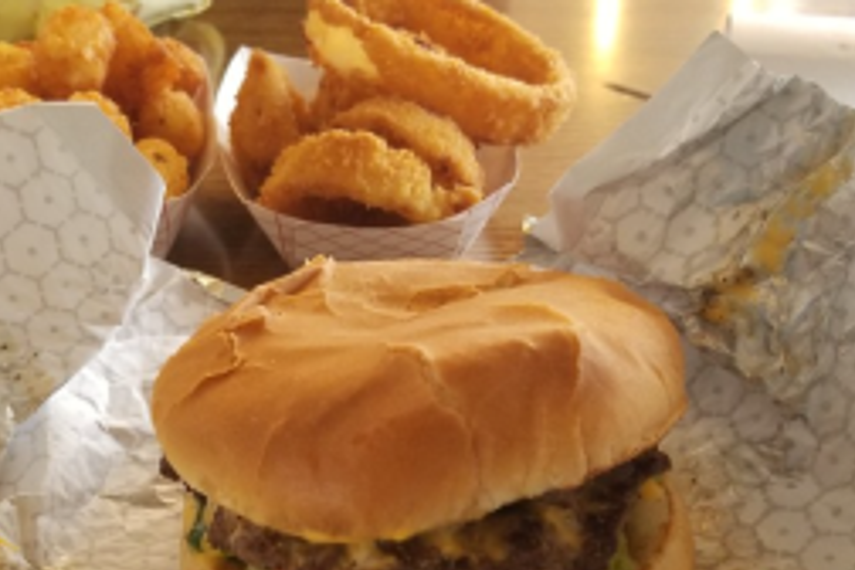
The distance separating the burger top bun @ <412, 395> and the paper cup of onion rings @ <351, 222> is roughly 145 millimeters.
Between the paper cup of onion rings @ <351, 222> and the burger top bun @ <412, 395>, the greater distance from the camera belongs to the paper cup of onion rings.
The true length of the burger top bun @ <412, 395>, not its pixel size, is 118 millimeters.
